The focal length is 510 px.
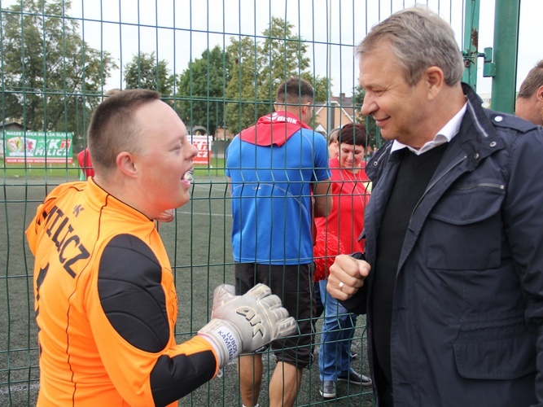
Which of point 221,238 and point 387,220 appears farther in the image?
point 221,238

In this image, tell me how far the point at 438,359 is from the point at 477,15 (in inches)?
104

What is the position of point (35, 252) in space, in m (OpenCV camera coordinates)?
(-0.90, 0.19, 1.94)

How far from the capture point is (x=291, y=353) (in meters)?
3.50

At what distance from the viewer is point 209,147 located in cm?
290

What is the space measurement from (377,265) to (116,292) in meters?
0.97

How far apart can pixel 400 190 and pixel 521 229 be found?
0.53m

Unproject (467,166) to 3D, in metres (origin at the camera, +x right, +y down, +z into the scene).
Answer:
(0.59, -0.11, 1.54)

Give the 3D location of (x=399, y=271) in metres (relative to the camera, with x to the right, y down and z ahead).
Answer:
(0.42, 0.22, 1.66)

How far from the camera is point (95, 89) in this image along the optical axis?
2.85 m

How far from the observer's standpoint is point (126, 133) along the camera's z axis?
1.62 m

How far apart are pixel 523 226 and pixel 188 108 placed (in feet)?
6.89

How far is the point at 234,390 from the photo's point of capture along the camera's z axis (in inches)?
166

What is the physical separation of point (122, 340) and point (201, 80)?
2406 mm

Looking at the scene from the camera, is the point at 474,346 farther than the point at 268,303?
No

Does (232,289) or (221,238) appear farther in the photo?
(221,238)

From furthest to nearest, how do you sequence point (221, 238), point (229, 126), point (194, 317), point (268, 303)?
1. point (221, 238)
2. point (194, 317)
3. point (229, 126)
4. point (268, 303)

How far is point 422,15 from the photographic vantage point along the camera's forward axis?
166 centimetres

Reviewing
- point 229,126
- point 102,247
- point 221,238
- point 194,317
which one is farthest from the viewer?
point 221,238

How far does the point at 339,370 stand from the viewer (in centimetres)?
440

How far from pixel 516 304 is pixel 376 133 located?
90.2 inches

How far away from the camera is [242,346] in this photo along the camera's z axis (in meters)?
1.71

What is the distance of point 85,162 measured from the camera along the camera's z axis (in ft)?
9.18
